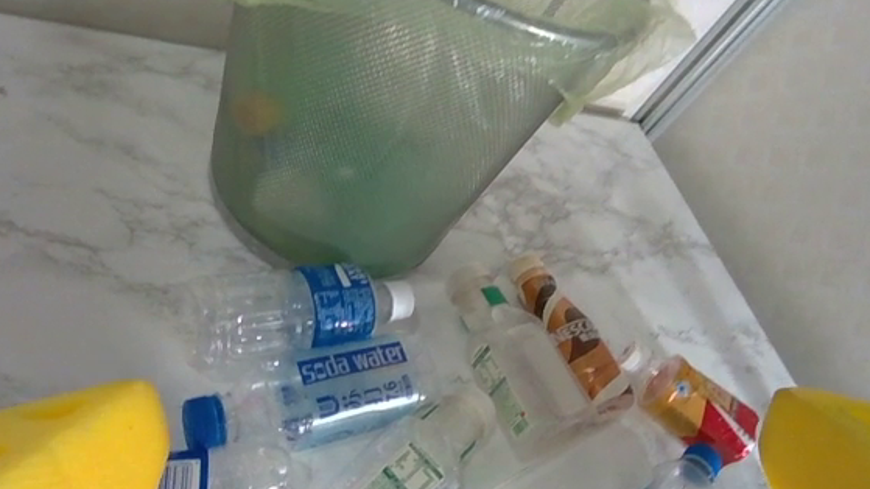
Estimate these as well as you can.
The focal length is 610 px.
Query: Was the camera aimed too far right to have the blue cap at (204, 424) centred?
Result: Yes.
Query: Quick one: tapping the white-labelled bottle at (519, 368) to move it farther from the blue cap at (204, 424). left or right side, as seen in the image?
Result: Left.
